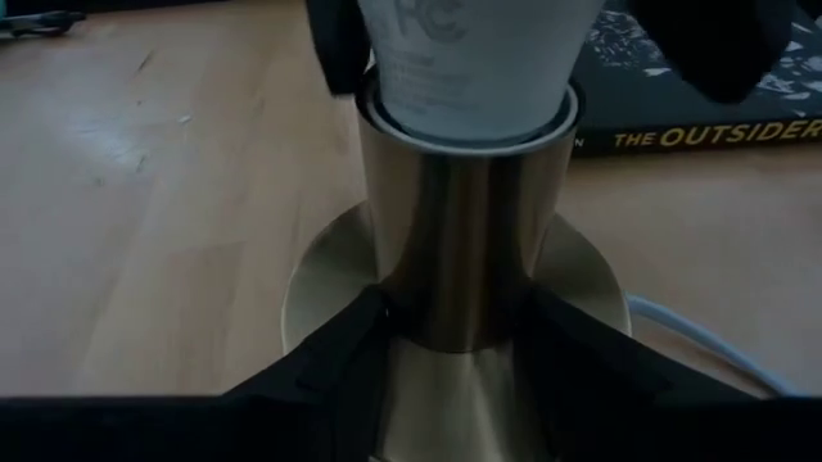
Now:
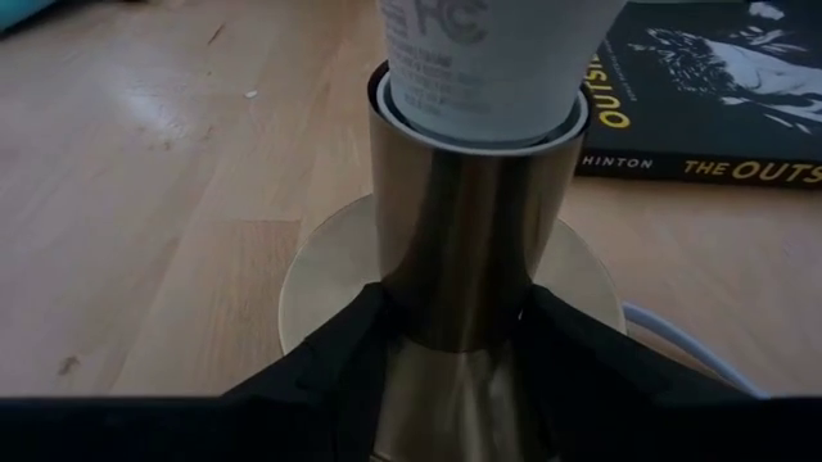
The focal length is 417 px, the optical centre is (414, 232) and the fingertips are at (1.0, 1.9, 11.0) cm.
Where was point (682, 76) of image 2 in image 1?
[607, 52]
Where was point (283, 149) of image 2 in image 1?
[221, 172]
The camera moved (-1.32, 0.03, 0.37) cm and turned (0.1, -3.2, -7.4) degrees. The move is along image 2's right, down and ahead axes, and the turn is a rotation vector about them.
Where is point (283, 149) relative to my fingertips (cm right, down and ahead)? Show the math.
Match in image 1: (221, 172)
Lens distortion: small
With the camera's turn undone = (221, 172) rotated by (-0.1, 3.2, 7.4) degrees = (258, 152)
Shift in x = 258 − 283 = -25 px
Pixels from centre = 258 − 414 = -156 px
Depth = (focal length × move right − pixels from centre × move ahead) ÷ shift = (417 × (-1.32) − (-156) × 0.37) ÷ (-25) = (-550.44 − (-57.72)) ÷ (-25) = -492.72 ÷ (-25) = 19.7 cm
Right of the camera = (x − centre x) × depth ÷ focal length = (283 − 414) × 19.7 ÷ 417 = -6.2 cm
Down from the camera = (y − centre y) × depth ÷ focal length = (149 − 232) × 19.7 ÷ 417 = -3.9 cm
From the fingertips = (right, down, depth) − fingertips = (-6.2, -3.9, 19.7) − (1.0, 1.9, 11.0) = (-7.2, -5.8, 8.7) cm
Between the fingers? no
